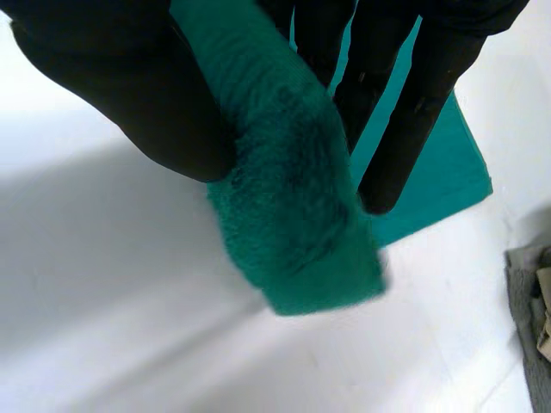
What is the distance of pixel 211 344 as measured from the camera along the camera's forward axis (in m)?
0.20

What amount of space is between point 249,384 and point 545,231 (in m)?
0.37

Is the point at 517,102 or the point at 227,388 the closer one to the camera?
the point at 227,388

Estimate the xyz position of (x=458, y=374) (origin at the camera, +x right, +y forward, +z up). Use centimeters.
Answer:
(15.3, 27.7, -14.1)

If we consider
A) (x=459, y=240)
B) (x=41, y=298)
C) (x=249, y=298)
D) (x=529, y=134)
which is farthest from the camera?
(x=529, y=134)

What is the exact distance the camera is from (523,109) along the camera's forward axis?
16.15 inches

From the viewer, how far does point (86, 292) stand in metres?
0.18

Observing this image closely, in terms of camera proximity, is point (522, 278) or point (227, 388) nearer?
point (227, 388)

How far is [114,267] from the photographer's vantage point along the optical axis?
0.19 metres

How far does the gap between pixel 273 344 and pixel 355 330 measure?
0.07m

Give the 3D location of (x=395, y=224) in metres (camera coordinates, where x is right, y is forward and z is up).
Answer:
(0.099, 0.274, -0.017)

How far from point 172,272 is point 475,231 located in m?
0.28

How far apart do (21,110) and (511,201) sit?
43.0 centimetres

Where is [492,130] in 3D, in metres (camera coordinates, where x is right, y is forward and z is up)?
(0.239, 0.367, 0.080)

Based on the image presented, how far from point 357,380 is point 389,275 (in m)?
0.08

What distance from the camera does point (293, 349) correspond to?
0.733ft

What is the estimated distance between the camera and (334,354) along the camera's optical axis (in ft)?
0.77

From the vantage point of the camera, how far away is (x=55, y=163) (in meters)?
0.19

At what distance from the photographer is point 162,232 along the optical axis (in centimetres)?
20.3

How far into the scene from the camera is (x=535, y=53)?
45.6cm

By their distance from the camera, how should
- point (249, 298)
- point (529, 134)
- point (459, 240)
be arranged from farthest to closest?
1. point (529, 134)
2. point (459, 240)
3. point (249, 298)

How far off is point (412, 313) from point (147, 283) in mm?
201

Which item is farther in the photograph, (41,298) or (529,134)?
(529,134)
